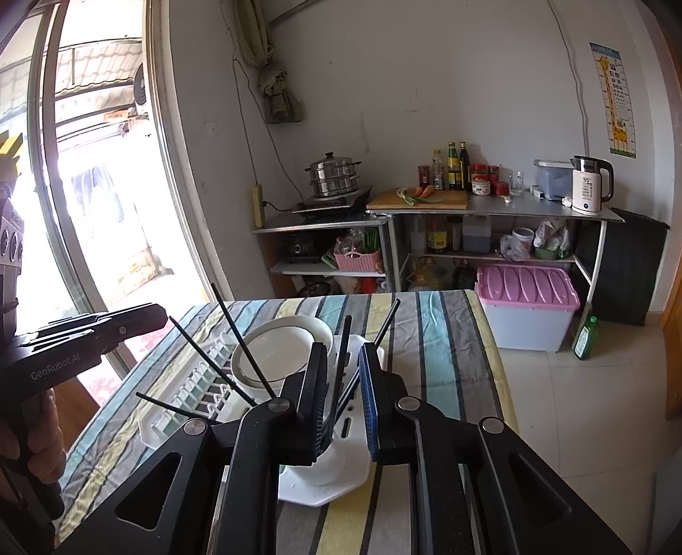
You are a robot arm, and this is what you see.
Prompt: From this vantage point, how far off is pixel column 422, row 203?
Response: Looks like 43.0 inches.

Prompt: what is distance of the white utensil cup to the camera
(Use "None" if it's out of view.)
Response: That's 9.2 inches.

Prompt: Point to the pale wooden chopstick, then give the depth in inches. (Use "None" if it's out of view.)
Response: None

